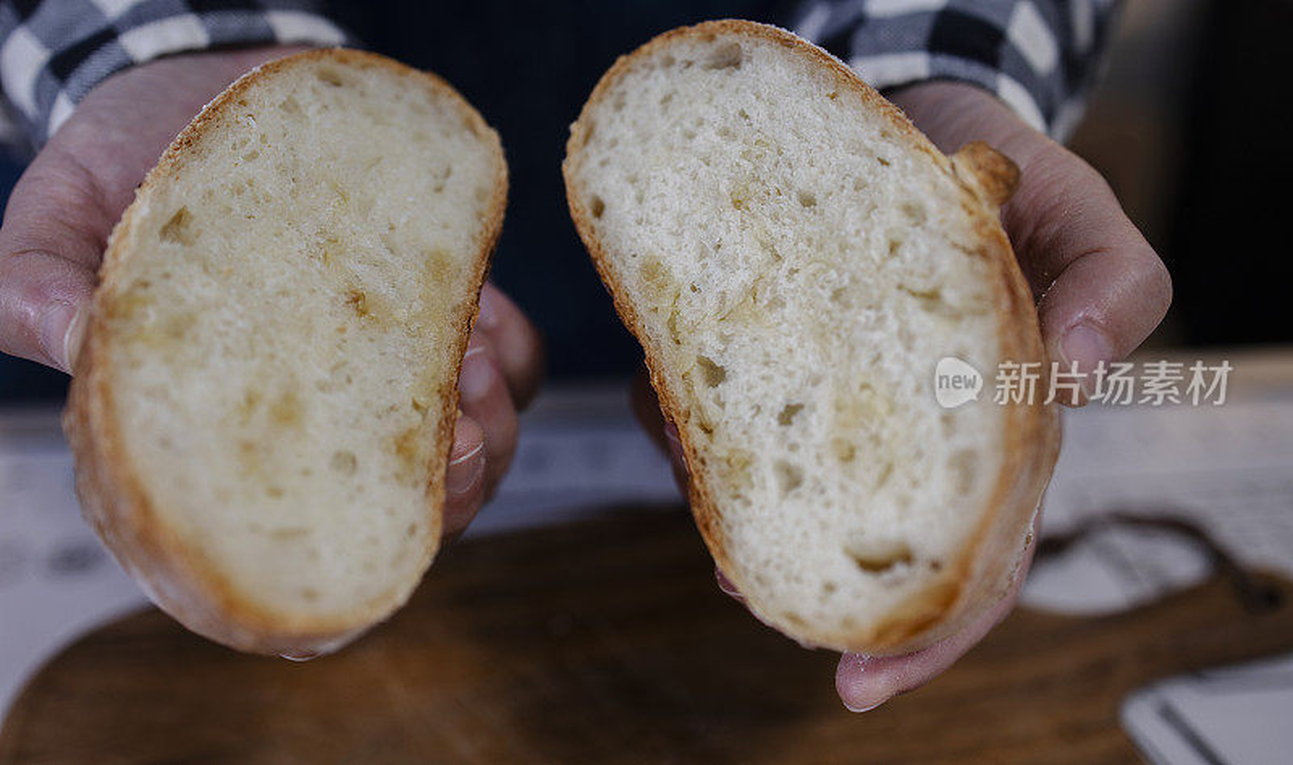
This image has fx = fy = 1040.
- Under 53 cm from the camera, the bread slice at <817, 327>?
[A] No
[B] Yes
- B
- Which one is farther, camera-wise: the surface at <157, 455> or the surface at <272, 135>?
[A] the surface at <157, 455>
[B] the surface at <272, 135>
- B
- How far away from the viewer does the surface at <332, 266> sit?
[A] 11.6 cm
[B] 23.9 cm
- B
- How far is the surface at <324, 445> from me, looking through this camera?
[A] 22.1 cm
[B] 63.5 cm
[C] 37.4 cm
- A
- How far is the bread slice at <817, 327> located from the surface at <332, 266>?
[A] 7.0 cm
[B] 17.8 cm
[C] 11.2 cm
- C
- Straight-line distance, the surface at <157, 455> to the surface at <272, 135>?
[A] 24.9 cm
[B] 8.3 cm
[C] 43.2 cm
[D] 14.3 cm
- B
